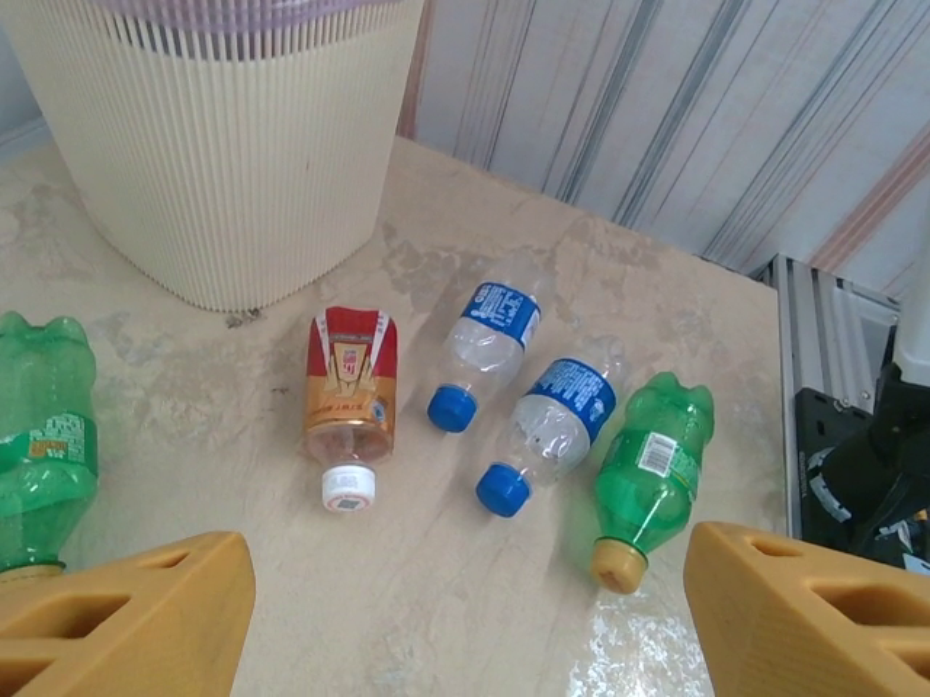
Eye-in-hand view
Input: If you covered the half of the photo that does show the green bottle at (651, 465), which half would stay visible, left or right?
Output: Left.
Input: If we cropped this photo down to only its right half, would the green bottle at (651, 465) still be in it?
Output: Yes.
